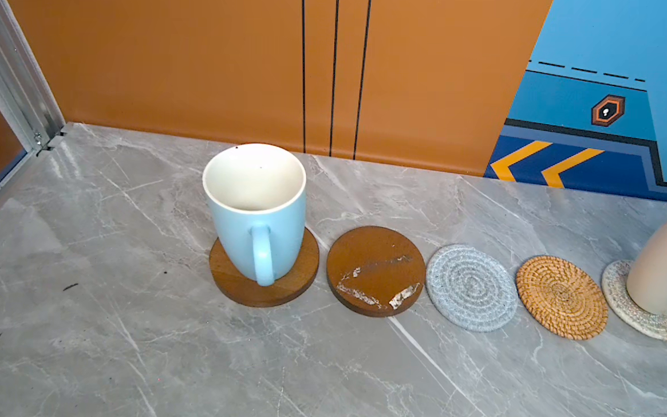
depth of the spot at pixel (620, 103)
47.9cm.
camera to the spot at pixel (91, 107) distance pls
58.5cm.
Camera distance of the spot at pixel (598, 303)?
39.5cm.
